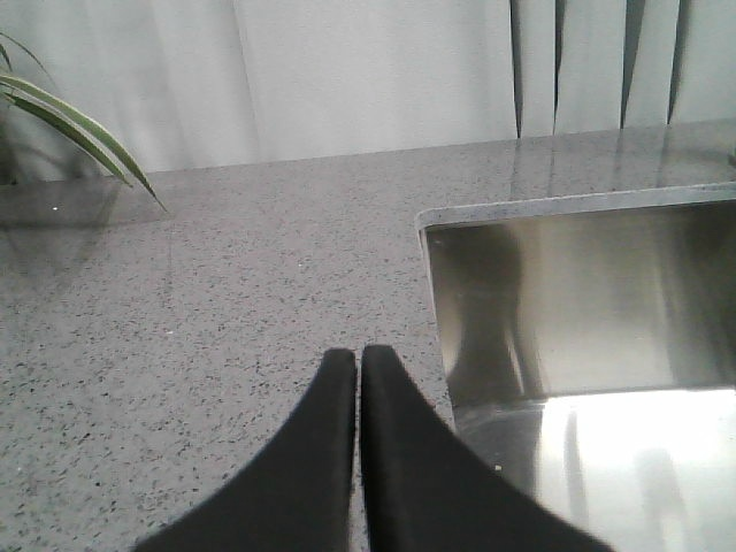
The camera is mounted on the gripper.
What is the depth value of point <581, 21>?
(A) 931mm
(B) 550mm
B
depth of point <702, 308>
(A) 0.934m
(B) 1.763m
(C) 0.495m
C
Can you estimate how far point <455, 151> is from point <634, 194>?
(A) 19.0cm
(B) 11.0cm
A
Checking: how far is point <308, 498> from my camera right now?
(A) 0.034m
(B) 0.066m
B
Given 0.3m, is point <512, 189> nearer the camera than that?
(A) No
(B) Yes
A
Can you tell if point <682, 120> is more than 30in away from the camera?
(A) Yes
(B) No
B
